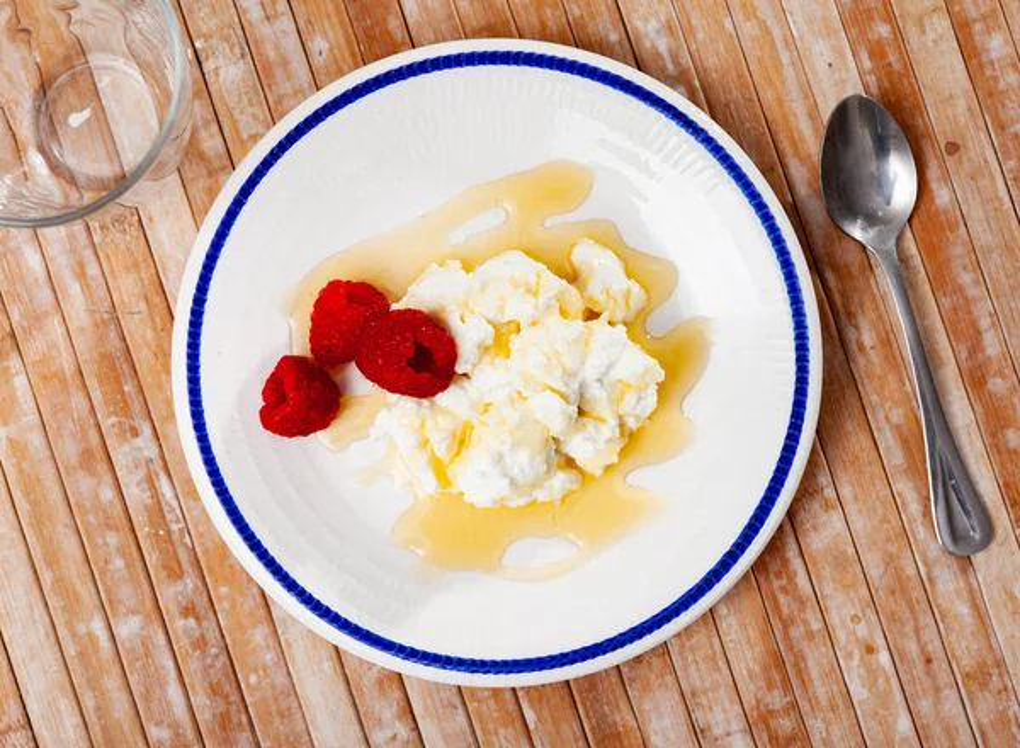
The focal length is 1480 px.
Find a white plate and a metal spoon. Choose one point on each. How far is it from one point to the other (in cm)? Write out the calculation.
White plate: pixel (403, 179), depth ≈ 52.4 cm
Metal spoon: pixel (879, 221), depth ≈ 52.8 cm
Difference across the image ≈ 17.0 cm
Depth difference = 52.8 − 52.4 = 0.4 cm
Total distance = √(difference across the image² + depth difference²) = √(17.0² + 0.4²) = 17.0 cm
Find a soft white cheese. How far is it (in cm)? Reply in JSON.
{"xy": [524, 385], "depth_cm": 50.5}
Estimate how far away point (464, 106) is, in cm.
51.8
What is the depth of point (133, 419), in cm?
53.6
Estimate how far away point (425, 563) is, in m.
0.52
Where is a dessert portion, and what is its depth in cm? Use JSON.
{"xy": [495, 373], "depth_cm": 51.0}
